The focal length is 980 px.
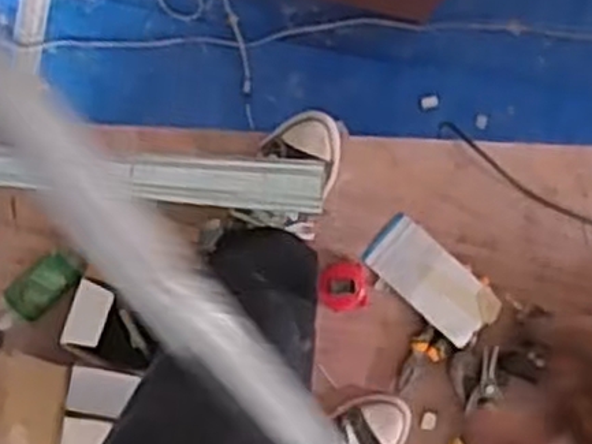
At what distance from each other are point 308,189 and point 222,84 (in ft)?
3.30

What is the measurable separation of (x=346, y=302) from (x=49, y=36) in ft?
3.24

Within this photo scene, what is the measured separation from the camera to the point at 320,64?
6.378ft

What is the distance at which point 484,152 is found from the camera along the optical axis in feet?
4.24

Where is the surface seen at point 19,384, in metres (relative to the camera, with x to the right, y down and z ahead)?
(-0.349, 0.207, 1.254)

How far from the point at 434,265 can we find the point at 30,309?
20.74 inches

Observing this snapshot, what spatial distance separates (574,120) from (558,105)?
0.159 ft

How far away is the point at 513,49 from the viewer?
195.2 centimetres

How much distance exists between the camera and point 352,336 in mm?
1294

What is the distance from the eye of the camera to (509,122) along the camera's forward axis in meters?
2.00

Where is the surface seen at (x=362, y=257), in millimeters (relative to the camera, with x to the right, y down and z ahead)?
(91, 49, 1327)

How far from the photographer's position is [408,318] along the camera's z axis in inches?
51.33

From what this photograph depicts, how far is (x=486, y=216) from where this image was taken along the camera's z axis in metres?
1.30

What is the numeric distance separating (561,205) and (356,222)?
27.4cm

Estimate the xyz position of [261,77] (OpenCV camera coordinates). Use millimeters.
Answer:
(-64, -278, 1931)

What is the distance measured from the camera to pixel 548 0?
6.239 ft

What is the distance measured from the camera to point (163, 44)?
6.346 ft
